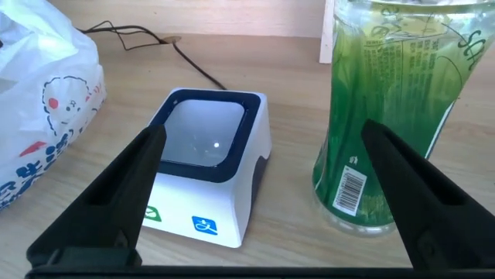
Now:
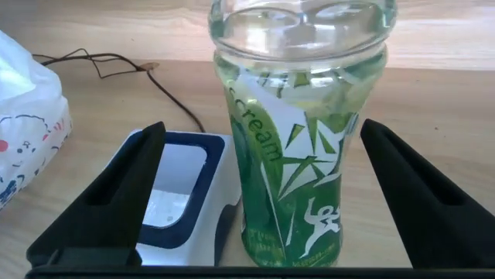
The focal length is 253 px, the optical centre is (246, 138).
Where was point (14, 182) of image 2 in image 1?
[66, 135]
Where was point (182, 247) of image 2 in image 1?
[228, 182]
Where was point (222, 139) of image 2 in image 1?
[258, 96]
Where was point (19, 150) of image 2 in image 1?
[68, 108]
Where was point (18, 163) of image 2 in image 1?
[66, 120]
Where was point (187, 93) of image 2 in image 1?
[211, 64]
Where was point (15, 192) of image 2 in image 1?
[66, 146]
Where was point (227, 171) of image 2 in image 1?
[261, 126]
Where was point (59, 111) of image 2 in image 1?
[97, 75]
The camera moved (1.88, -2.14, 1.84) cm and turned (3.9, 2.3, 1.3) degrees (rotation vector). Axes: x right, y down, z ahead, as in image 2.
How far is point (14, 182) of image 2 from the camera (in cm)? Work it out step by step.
In image 1: (66, 135)
Lens distortion: small
With the camera's turn undone = (66, 135) rotated by (-3.9, -2.3, -1.3) degrees = (50, 157)
Disparity in x = 50 − 14 = 36 px
Pixels from centre = 50 − 246 = -196 px
Depth = (focal length × move right − pixels from centre × move ahead) ÷ disparity = (253 × 1.88 − (-196) × 1.84) ÷ 36 = (475.64 − (-360.64)) ÷ 36 = 836.28 ÷ 36 = 23.2 cm
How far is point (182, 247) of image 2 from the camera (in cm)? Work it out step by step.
In image 1: (228, 182)
Lens distortion: small
With the camera's turn undone = (228, 182) rotated by (-3.9, -2.3, -1.3) degrees = (219, 201)
Disparity in y = 201 − 247 = -46 px
Pixels from centre = 201 − 138 = 63 px
Depth = (focal length × move down − pixels from centre × move ahead) ÷ disparity = (253 × (-2.14) − 63 × 1.84) ÷ (-46) = (-541.42 − 115.92) ÷ (-46) = -657.34 ÷ (-46) = 14.3 cm
